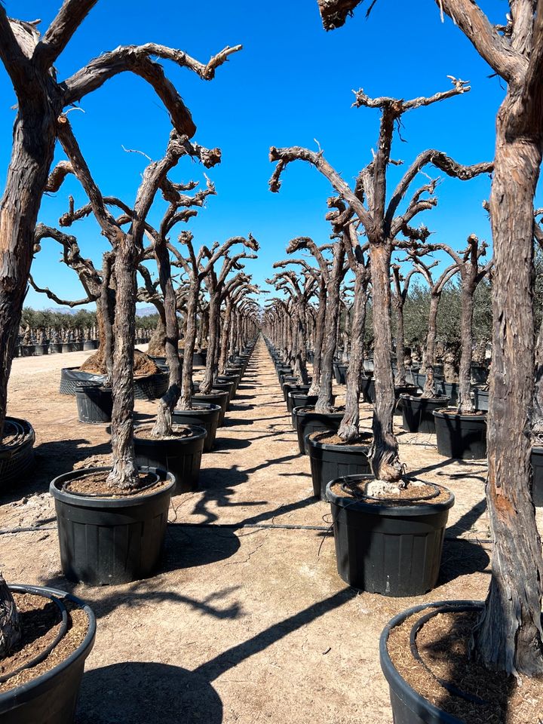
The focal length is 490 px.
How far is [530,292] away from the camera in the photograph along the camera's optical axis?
100 inches

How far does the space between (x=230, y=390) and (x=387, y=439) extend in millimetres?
11105

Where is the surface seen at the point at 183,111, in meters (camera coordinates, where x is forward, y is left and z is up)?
(3.91, 0.70, 1.99)

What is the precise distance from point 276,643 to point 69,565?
6.56ft

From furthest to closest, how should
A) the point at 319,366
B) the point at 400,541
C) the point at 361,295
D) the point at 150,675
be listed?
the point at 319,366
the point at 361,295
the point at 400,541
the point at 150,675

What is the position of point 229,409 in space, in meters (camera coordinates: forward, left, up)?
(15.12, 1.28, -1.47)

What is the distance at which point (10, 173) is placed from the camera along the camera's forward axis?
92.2 inches

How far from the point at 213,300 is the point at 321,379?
19.1ft

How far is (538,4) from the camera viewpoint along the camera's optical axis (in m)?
2.00

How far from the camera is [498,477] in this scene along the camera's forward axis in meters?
2.54

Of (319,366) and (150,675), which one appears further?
(319,366)

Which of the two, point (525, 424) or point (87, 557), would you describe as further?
point (87, 557)

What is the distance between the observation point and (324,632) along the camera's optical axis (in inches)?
141

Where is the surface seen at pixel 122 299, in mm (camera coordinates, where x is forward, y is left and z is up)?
(5160, 1560, 652)

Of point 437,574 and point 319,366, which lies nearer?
point 437,574

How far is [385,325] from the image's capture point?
534 cm

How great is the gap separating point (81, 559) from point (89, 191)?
349cm

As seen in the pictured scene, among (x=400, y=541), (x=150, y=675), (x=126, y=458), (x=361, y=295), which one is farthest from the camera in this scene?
(x=361, y=295)

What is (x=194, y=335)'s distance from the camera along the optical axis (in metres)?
9.86

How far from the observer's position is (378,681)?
10.0ft

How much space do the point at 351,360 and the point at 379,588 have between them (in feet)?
11.5

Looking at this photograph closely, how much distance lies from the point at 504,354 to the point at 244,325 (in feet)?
179

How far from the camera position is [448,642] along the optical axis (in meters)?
2.55
